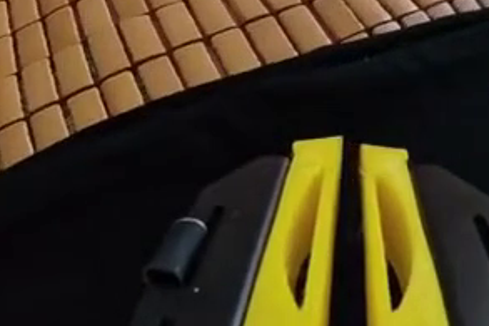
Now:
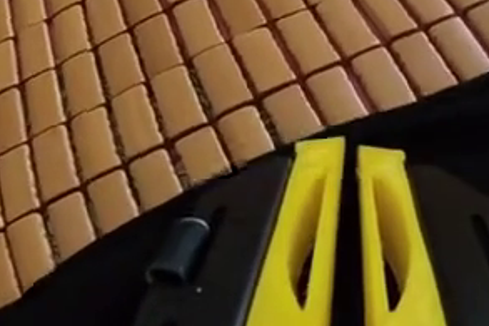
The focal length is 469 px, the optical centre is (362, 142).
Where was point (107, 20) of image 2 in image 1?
[25, 13]
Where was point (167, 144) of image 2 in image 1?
[60, 102]
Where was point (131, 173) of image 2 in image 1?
[30, 123]
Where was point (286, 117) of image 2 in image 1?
[154, 80]
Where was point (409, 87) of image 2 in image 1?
[256, 58]
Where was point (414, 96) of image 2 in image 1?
[259, 65]
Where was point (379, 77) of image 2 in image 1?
[232, 51]
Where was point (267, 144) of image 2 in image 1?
[137, 100]
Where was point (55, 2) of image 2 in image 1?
out of view
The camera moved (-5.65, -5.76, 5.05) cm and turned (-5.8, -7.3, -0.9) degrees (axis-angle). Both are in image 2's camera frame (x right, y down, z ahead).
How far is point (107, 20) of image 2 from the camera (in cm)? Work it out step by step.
In image 1: (25, 13)
Lens distortion: too large to triangulate
Depth by eye ≈ 26.5 cm
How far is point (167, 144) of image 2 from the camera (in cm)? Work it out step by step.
In image 1: (60, 102)
Lens distortion: too large to triangulate
Depth by eye ≈ 23.4 cm
